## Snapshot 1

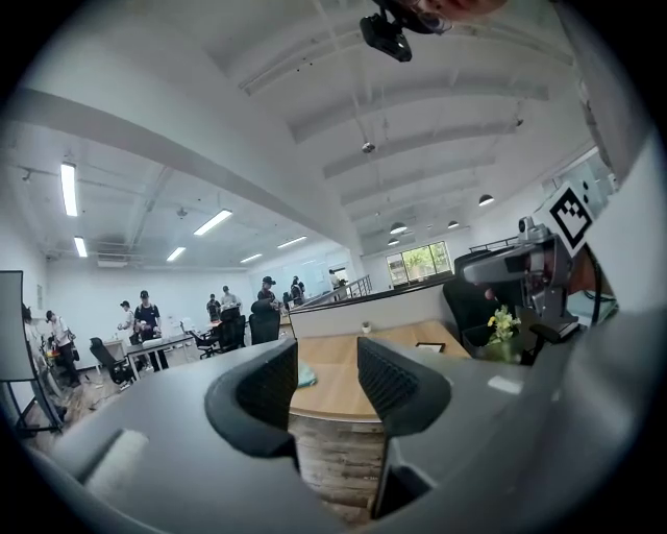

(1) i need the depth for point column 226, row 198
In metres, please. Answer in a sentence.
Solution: The estimated depth of point column 226, row 198 from the camera is 3.27 m.
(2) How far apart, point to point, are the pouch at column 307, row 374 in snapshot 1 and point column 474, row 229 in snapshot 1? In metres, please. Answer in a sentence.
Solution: Point column 474, row 229 in snapshot 1 lies at a distance from the pouch at column 307, row 374 in snapshot 1 of about 8.37 m.
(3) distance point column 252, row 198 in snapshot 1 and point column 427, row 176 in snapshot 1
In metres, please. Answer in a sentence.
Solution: The segment joining point column 252, row 198 in snapshot 1 and point column 427, row 176 in snapshot 1 has a length of 5.17 m.
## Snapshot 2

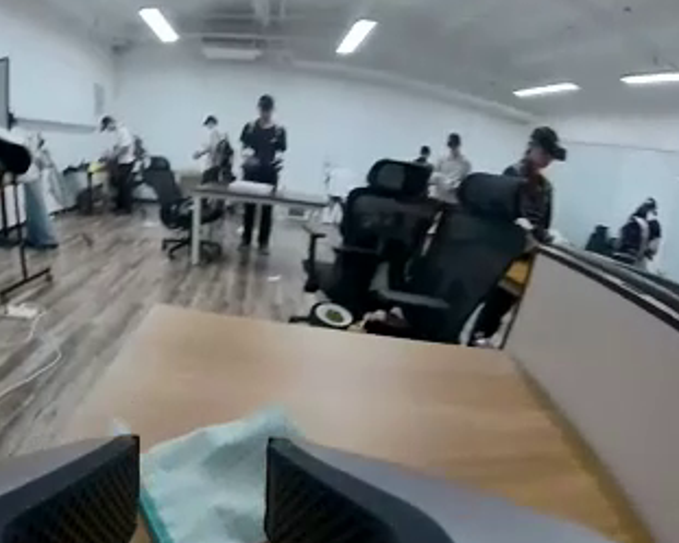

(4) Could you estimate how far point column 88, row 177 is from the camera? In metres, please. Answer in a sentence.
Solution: Point column 88, row 177 has a depth from the camera of 4.09 m.
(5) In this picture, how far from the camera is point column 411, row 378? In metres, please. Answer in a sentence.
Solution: Point column 411, row 378 appears at a camera distance of 0.61 m.
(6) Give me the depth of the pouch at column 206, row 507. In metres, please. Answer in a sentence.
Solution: The distance from the camera to the pouch at column 206, row 507 is 0.25 m.
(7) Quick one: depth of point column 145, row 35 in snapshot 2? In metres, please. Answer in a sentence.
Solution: Measured from the camera, point column 145, row 35 in snapshot 2 is 4.34 m away.
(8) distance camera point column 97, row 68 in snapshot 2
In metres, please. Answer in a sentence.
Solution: The estimated depth of point column 97, row 68 in snapshot 2 from the camera is 3.99 m.
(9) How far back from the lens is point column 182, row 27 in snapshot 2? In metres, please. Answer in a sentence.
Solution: Point column 182, row 27 in snapshot 2 has a depth from the camera of 4.24 m.
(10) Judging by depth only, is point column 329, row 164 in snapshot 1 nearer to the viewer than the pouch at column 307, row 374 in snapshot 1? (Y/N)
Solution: N.
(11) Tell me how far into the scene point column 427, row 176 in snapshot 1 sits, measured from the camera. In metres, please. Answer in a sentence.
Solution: Point column 427, row 176 in snapshot 1 has a depth from the camera of 4.12 m.
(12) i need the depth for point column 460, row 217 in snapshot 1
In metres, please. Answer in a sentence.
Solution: Point column 460, row 217 in snapshot 1 is at a depth of 5.65 m.
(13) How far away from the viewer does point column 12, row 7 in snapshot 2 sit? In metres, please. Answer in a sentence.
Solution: The z-distance from the camera to point column 12, row 7 in snapshot 2 is 1.90 m.
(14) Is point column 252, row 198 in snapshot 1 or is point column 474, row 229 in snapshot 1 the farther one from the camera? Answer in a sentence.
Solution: Ranking point column 252, row 198 in snapshot 1 and point column 474, row 229 in snapshot 1 by depth, the farther comes out as point column 474, row 229 in snapshot 1.
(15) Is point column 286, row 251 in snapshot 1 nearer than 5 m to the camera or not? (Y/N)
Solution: N.
